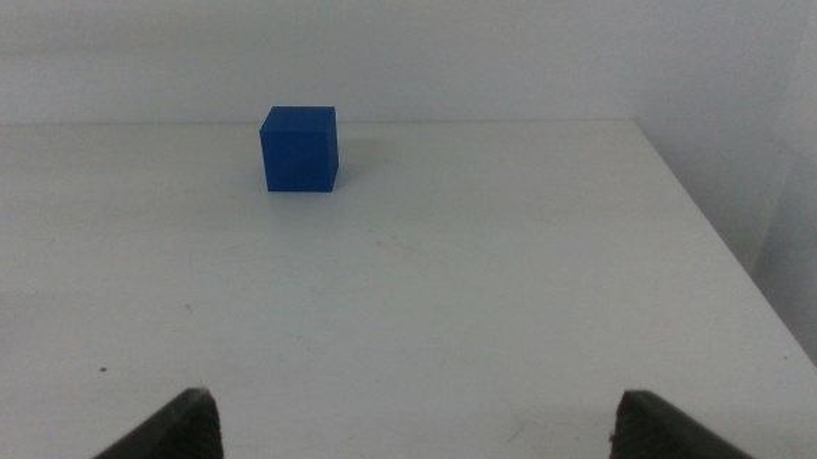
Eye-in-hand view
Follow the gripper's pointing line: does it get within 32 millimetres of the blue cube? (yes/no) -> no
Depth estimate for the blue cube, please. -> about 498 millimetres
